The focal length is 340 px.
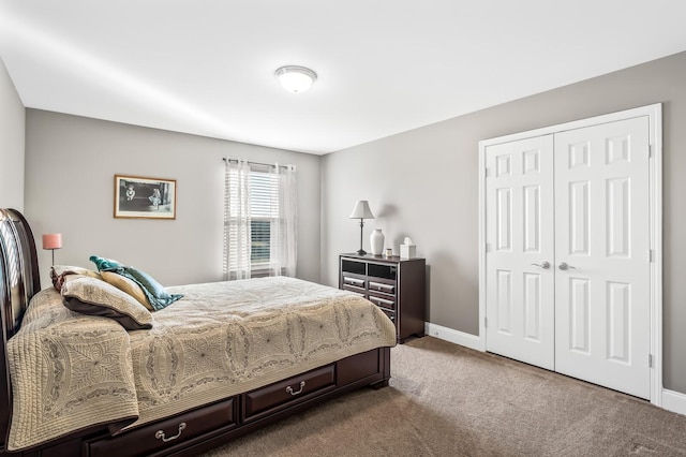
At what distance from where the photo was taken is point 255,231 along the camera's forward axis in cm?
512

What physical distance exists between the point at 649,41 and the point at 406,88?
1703 mm

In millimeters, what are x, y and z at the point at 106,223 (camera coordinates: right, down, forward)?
(-2770, -57, 3961)

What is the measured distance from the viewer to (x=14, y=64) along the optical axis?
8.65 feet

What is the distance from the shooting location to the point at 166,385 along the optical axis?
1809 millimetres

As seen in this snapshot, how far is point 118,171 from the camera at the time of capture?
13.2 ft

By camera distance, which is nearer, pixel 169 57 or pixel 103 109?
pixel 169 57

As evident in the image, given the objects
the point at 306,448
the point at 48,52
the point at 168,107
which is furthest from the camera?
the point at 168,107

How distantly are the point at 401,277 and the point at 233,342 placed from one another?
7.29ft

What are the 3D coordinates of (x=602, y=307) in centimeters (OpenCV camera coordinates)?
(216, 65, 280)

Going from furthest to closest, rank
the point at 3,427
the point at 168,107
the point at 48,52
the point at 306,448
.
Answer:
the point at 168,107 → the point at 48,52 → the point at 306,448 → the point at 3,427

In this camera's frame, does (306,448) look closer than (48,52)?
Yes

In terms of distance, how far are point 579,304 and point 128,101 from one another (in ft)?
15.2

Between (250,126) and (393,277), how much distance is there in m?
2.55

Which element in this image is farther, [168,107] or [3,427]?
[168,107]

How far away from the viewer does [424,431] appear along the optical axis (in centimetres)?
219

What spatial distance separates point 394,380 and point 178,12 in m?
3.12

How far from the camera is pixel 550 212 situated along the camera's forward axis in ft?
10.2

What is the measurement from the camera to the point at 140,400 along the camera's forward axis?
1718 mm

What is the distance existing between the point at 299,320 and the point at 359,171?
318 centimetres

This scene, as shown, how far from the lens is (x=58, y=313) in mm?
1719

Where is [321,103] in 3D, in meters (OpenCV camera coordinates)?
(-0.22, -1.28, 3.46)

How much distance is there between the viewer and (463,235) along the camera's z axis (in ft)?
12.5
